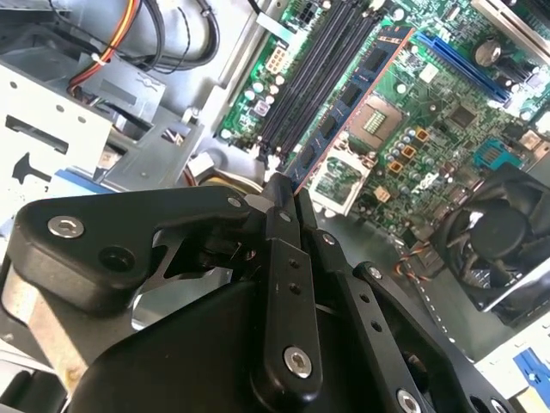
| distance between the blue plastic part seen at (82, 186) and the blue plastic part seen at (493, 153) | 0.335 m |
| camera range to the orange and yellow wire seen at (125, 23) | 0.227 m |
